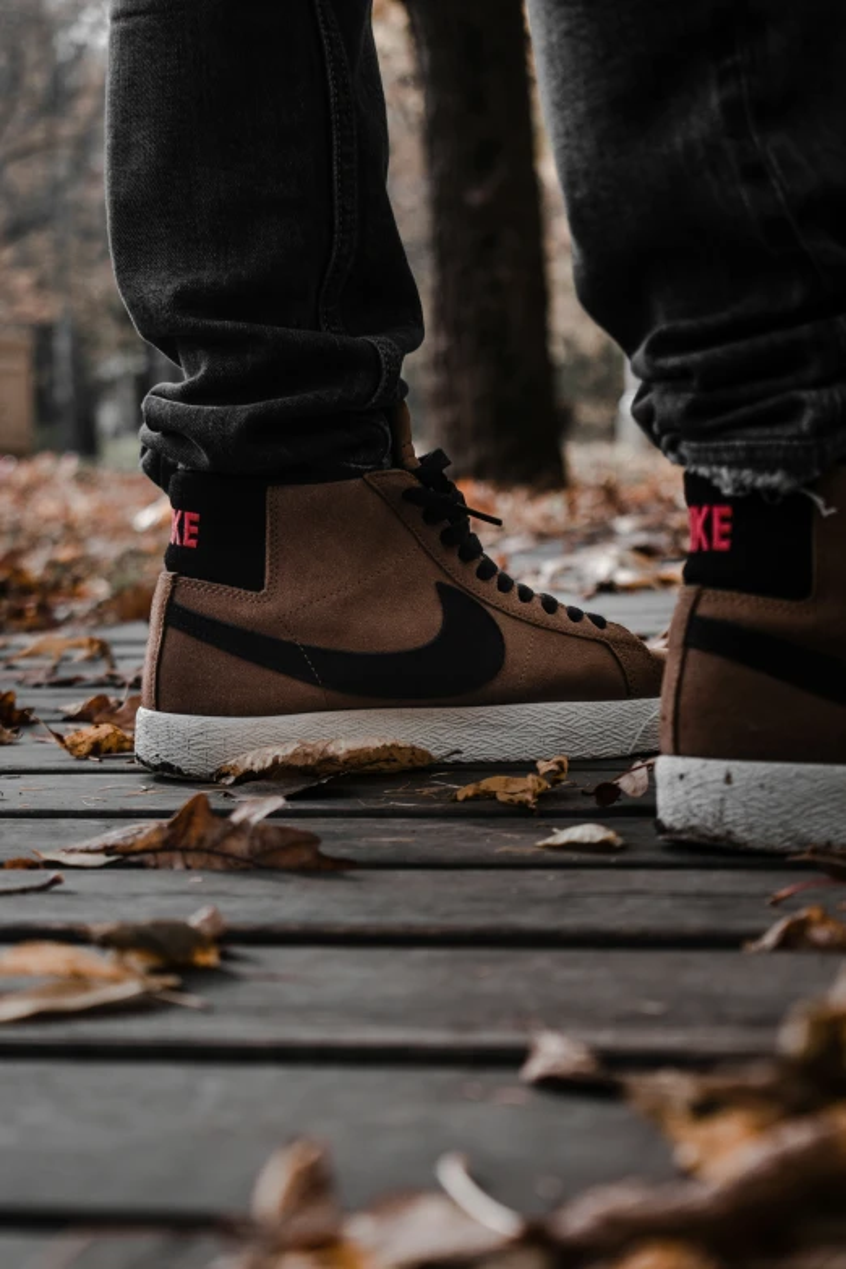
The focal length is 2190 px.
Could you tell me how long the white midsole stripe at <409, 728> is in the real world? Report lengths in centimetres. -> 29
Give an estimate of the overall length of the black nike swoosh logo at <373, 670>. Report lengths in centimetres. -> 19
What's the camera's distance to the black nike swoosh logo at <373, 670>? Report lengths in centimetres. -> 123
